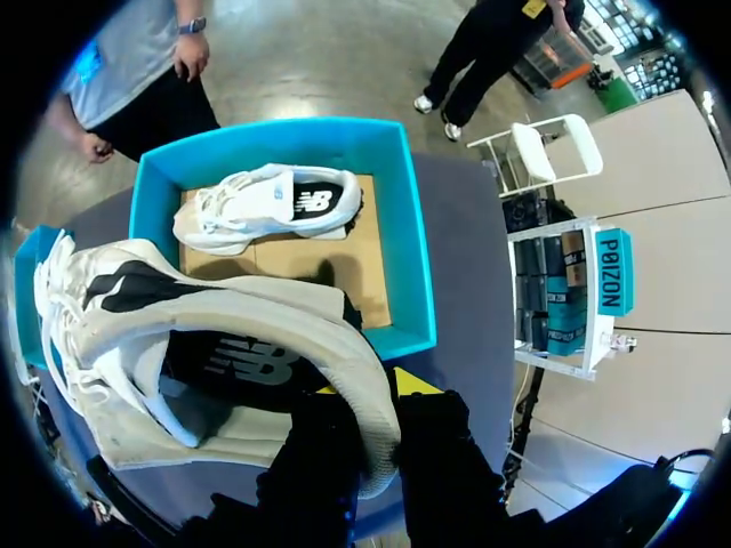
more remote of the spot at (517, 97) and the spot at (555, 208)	The spot at (517, 97).
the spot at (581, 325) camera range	3.4ft.
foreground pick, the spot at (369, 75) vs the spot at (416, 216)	The spot at (416, 216).
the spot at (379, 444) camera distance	0.2ft.
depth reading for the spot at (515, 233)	4.3ft.
